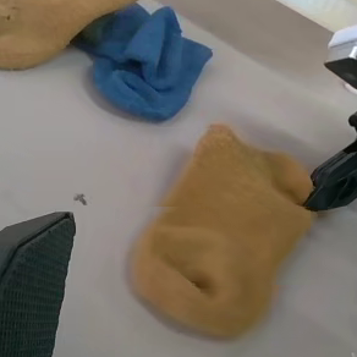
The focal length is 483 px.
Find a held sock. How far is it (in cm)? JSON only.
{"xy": [223, 229], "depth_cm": 27.4}
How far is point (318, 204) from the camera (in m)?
0.328
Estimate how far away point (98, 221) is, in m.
0.259
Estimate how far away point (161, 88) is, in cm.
36.5
